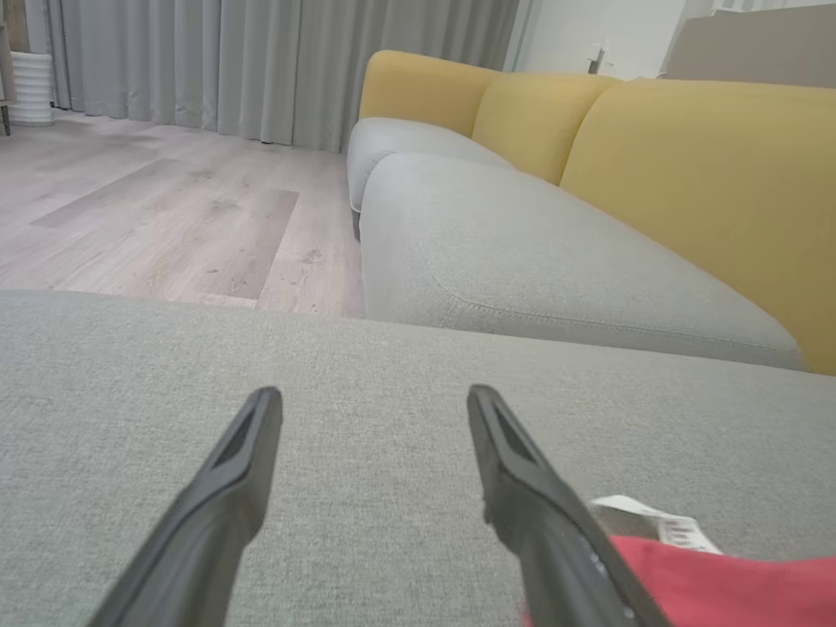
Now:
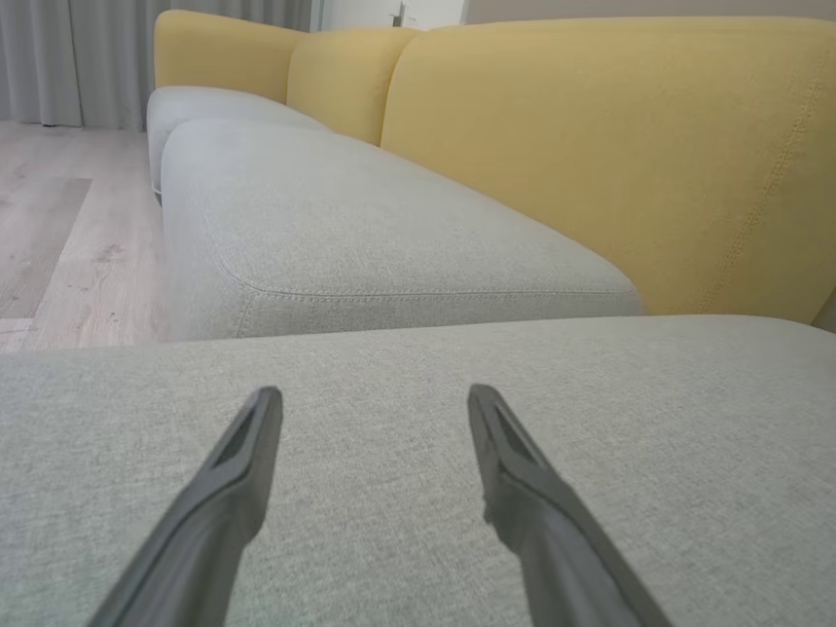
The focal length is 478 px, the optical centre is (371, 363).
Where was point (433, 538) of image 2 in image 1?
[593, 442]
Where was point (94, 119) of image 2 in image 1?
[302, 139]
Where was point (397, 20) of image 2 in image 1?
[594, 66]
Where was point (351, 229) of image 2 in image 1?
[537, 263]
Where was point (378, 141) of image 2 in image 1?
[558, 181]
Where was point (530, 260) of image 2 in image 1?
[693, 308]
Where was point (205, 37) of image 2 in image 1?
[410, 75]
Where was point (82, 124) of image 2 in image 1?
[291, 143]
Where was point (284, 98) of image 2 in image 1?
[470, 132]
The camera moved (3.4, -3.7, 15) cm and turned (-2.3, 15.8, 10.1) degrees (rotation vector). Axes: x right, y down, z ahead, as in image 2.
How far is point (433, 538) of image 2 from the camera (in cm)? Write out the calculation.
Same point in image 1: (593, 442)
Lens distortion: small
Without the rotation = (593, 442) rotated by (2.3, -15.8, -10.1) degrees = (455, 391)
Shift in y = 391 - 538 = -147 px
Pixels from centre = 391 - 363 = 28 px
Depth = (focal length * move down - pixels from centre * move ahead) / shift = (478 * (-3.7) - 28 * 15) / (-147) = (-1768.6 - 420) / (-147) = -2188.6 / (-147) = 14.9 cm
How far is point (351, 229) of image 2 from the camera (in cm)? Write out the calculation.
Same point in image 1: (537, 263)
Lens distortion: small
Without the rotation = (537, 263) rotated by (2.3, -15.8, -10.1) degrees = (380, 233)
Shift in x = 380 - 351 = 29 px
Pixels from centre = 380 - 371 = 9 px
Depth = (focal length * move right - pixels from centre * move ahead) / shift = (478 * 3.4 - 9 * 15) / 29 = (1625.2 - 135) / 29 = 1490.2 / 29 = 51.4 cm
